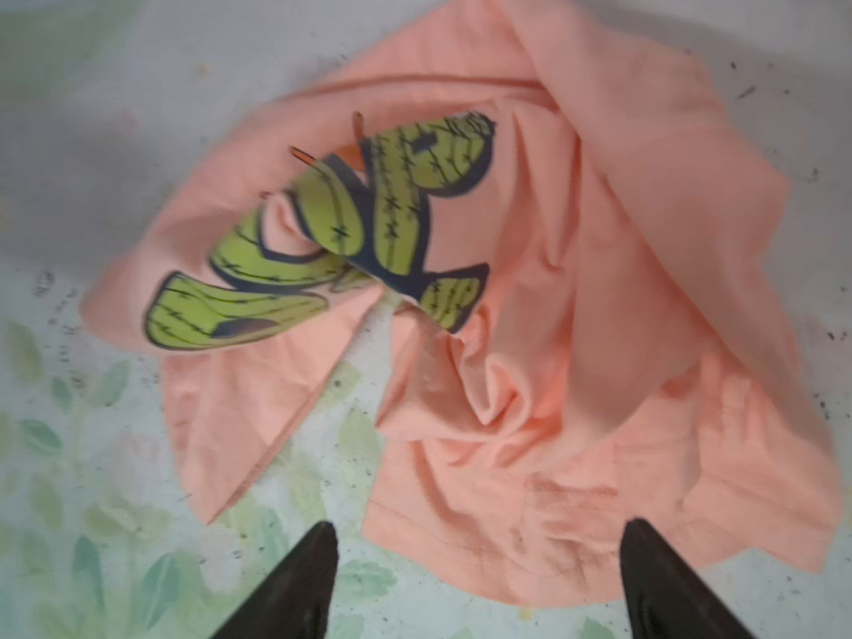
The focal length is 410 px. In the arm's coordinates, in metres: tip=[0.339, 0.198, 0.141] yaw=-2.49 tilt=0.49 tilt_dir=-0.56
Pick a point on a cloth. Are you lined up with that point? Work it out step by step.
Cloth: at (538, 180)
Where the gripper would land: (509, 441)
Gap right in the image ≈ 0.012 m
Gap up in the image ≈ 0.098 m
Image right, in the arm's axes = (cos(yaw), sin(yaw)) = (cos(-2.49), sin(-2.49)) = (-0.795, -0.606)
Image up, in the arm's axes = (-sin(yaw), cos(yaw)) = (0.606, -0.795)
Move = gap right × image right + gap up × image up = 0.012 × (-0.795, -0.606) + 0.098 × (0.606, -0.795) = (0.050, -0.085) m
New position = tip + move = (0.339, 0.198) + (0.050, -0.085) = (0.389, 0.113) m
Length of the move = √(0.050² + (-0.085)²) = 0.099 m
Lined up (within 0.02 m)? 0.099 ≥ 0.02, so no
